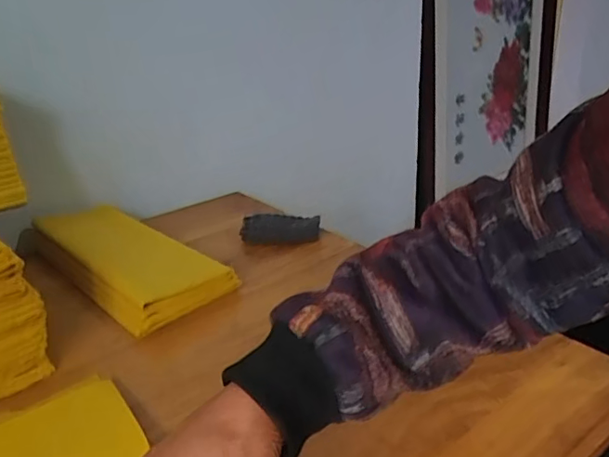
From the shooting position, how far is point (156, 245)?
0.653 m

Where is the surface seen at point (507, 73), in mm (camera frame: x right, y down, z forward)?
(625, -478, 1653)

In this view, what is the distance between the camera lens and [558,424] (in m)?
0.406

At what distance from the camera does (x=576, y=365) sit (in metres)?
0.466

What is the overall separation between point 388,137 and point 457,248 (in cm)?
99.2

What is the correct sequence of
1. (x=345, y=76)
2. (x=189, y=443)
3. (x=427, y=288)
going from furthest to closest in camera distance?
(x=345, y=76)
(x=427, y=288)
(x=189, y=443)

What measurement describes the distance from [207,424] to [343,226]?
1.105 metres

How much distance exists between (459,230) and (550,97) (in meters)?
1.673

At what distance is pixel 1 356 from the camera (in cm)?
44.9

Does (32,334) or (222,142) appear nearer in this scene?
(32,334)

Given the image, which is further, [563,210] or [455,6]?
[455,6]

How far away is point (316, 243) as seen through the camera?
70.9 centimetres

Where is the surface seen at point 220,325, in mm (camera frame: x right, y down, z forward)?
(-89, 103, 553)

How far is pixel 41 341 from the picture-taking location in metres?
0.474

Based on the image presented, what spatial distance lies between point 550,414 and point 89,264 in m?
0.496

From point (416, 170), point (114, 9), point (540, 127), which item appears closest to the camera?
point (114, 9)

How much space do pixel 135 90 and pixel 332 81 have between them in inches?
20.11

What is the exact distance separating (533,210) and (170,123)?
0.521 m

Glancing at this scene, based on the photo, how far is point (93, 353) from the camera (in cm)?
51.8

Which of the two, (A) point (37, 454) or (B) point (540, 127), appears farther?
(B) point (540, 127)

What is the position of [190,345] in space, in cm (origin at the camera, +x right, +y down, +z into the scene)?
(-11.4, 11.6, 52.0)

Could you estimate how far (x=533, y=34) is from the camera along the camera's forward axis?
169.1 centimetres

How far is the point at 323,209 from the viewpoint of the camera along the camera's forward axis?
4.211 feet
